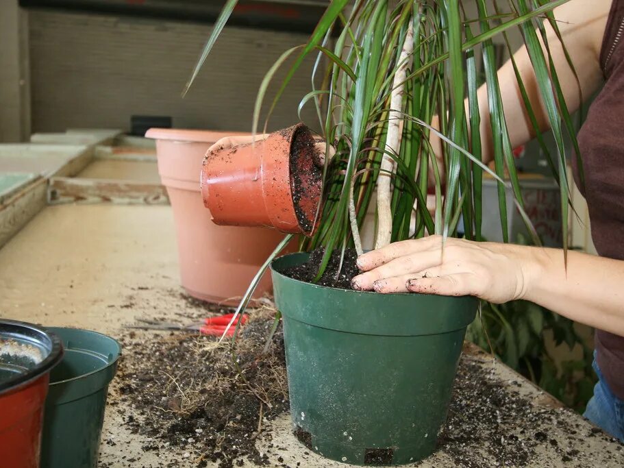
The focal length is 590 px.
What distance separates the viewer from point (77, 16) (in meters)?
8.98

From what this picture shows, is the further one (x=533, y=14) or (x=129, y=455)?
(x=129, y=455)

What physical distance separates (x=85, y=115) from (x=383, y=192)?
9.46 meters

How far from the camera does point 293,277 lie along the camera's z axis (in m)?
0.77

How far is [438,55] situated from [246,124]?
1005 cm

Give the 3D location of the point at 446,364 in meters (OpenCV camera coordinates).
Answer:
(0.16, 0.16, 0.71)

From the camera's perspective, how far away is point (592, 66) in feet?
3.49

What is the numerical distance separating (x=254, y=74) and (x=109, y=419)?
9.50m

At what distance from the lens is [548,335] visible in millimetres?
2801

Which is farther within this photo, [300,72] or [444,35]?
[300,72]

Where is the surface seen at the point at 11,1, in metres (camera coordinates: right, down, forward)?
(-3.99, -3.08, 7.89)

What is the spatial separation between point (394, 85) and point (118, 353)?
481mm

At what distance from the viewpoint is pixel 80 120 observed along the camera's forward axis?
30.5 ft

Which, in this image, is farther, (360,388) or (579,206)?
(579,206)

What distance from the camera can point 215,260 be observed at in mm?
1263

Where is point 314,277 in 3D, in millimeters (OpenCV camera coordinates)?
(3, 56, 766)

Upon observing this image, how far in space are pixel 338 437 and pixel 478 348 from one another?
56 centimetres

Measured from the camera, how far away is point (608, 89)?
38.0 inches

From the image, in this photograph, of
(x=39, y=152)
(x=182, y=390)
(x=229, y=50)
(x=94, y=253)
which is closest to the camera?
(x=182, y=390)

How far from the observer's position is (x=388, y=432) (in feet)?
2.35

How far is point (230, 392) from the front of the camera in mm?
859

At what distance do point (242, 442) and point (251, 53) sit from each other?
9566 mm

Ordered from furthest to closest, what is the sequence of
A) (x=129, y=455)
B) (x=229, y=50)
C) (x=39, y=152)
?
(x=229, y=50)
(x=39, y=152)
(x=129, y=455)
